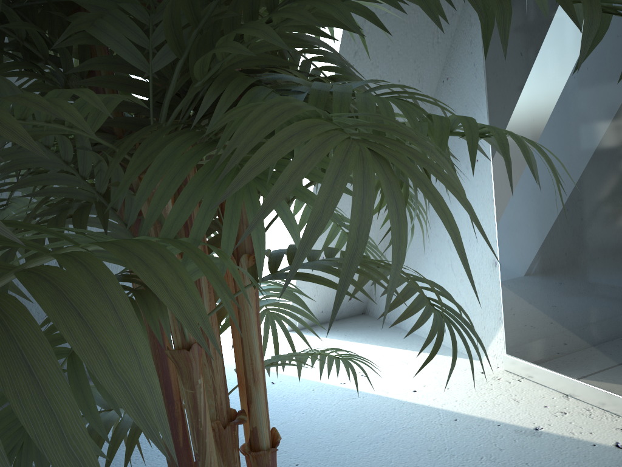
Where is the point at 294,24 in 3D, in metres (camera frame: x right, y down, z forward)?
(-0.01, -0.16, 0.43)

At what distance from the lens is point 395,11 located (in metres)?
1.73

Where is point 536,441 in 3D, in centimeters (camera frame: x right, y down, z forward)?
(59, 54, 141)

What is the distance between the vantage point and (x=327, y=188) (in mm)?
204

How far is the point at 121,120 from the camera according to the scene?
1.68 feet

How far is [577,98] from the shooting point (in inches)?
57.8

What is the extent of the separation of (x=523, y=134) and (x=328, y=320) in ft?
4.67

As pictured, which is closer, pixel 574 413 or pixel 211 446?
pixel 211 446

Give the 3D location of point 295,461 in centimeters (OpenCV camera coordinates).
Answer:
(-4, 61, 145)

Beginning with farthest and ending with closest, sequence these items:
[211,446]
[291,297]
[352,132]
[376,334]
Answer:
[376,334] → [291,297] → [211,446] → [352,132]

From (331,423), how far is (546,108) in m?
1.13

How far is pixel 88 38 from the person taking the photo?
0.45m

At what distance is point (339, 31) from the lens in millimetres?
1718

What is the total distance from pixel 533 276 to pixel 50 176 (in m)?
1.56

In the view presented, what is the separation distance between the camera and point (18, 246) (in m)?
0.25

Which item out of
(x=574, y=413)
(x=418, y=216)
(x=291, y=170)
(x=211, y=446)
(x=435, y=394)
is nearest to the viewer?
(x=291, y=170)

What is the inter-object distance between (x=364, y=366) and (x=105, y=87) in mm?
1764

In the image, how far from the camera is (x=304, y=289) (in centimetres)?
248

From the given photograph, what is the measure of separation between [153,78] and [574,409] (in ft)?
5.06

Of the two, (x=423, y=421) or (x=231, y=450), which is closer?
(x=231, y=450)

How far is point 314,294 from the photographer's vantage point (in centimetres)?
254

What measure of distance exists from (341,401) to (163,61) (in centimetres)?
154

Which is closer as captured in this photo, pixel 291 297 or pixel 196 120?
pixel 196 120
